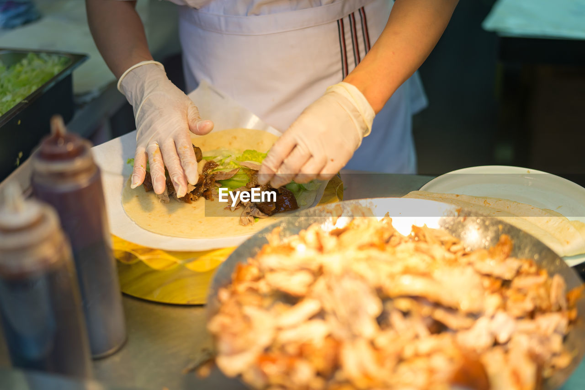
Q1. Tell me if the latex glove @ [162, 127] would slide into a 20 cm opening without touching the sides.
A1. yes

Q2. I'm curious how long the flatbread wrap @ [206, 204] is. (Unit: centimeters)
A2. 26.4 cm or so.

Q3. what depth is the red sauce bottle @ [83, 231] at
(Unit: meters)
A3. I'd say 0.691 m.

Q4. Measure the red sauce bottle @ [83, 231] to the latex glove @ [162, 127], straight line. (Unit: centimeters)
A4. Estimated: 31.4 cm.

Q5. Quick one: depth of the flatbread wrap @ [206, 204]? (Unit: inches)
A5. Maybe 38.8 in.

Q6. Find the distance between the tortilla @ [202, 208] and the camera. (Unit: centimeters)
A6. Looks like 97.3 cm.

